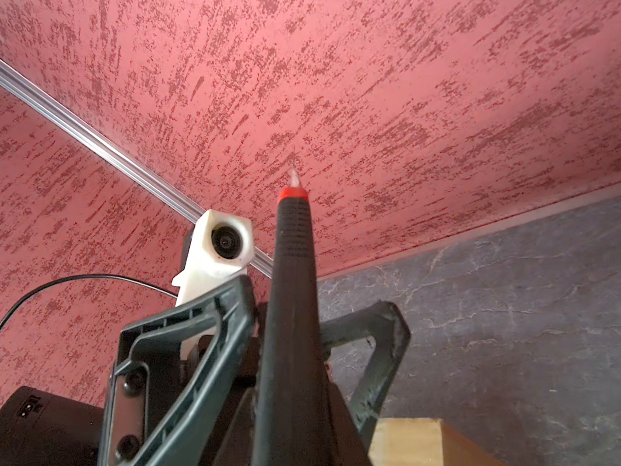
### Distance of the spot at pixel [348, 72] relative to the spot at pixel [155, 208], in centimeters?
Approximately 60.0 centimeters.

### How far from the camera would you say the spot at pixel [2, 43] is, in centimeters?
About 60.3 centimeters from the camera.

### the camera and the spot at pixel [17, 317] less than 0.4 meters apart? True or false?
false

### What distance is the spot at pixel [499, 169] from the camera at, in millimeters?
Approximately 465 millimeters.

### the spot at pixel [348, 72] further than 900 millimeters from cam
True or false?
false

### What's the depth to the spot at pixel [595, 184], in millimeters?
Looks like 429 millimeters.

